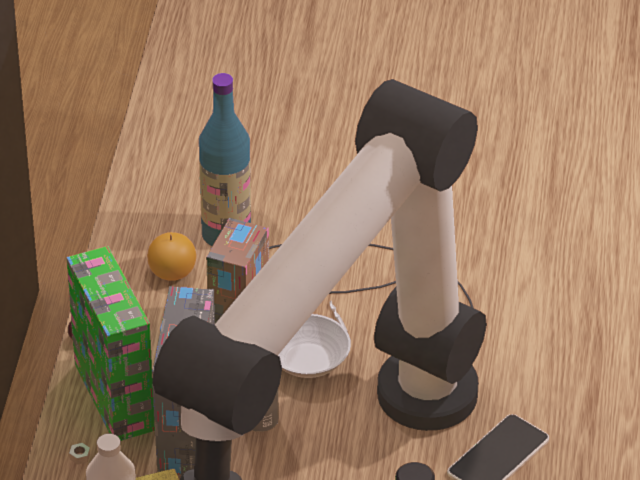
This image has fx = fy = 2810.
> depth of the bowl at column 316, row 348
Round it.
409 cm
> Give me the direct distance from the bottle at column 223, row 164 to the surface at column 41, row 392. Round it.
130 cm
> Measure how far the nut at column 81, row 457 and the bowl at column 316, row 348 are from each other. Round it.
40 cm
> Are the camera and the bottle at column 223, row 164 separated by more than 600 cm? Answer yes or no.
No
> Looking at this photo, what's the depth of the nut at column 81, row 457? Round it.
392 cm
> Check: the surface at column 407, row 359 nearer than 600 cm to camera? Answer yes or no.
Yes
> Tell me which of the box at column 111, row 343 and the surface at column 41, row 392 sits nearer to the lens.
The box at column 111, row 343
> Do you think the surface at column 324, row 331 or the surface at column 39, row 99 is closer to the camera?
The surface at column 324, row 331
